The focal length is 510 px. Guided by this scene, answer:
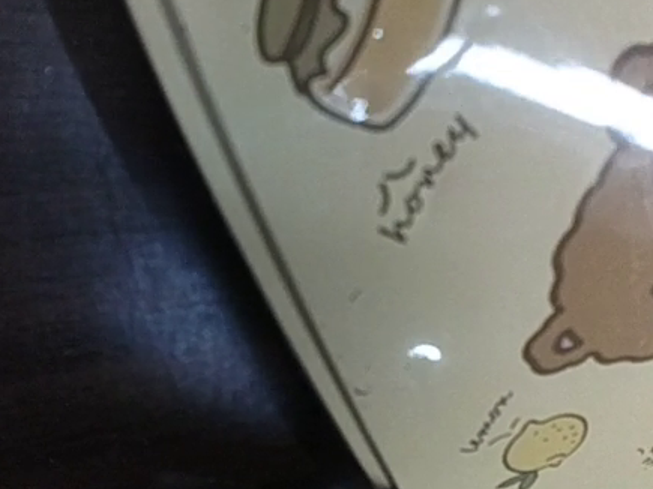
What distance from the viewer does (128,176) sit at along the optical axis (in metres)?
0.060

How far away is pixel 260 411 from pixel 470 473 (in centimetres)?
4.2

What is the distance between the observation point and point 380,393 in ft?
0.240

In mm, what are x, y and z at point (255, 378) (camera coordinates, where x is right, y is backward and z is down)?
(-12, -80, 22)

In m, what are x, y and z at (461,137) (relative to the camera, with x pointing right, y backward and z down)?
(0.015, -0.055, -0.012)

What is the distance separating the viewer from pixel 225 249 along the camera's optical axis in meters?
0.071

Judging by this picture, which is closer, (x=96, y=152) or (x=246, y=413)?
(x=96, y=152)

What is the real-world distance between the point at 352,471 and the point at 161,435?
0.048 metres

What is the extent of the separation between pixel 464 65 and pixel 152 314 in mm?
51

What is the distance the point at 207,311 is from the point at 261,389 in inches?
0.72

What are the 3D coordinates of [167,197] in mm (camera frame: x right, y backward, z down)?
(-21, -64, -6)

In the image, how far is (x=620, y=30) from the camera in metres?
0.050

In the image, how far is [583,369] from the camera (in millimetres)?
76

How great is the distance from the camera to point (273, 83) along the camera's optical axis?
5.1 centimetres

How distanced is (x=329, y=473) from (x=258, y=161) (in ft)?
0.231

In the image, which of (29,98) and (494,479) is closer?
(29,98)

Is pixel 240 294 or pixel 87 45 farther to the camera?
pixel 240 294

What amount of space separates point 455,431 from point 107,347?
2.24 inches

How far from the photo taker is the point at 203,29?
0.048 m

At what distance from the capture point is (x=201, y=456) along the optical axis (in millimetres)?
76

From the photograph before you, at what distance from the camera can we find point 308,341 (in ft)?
0.224
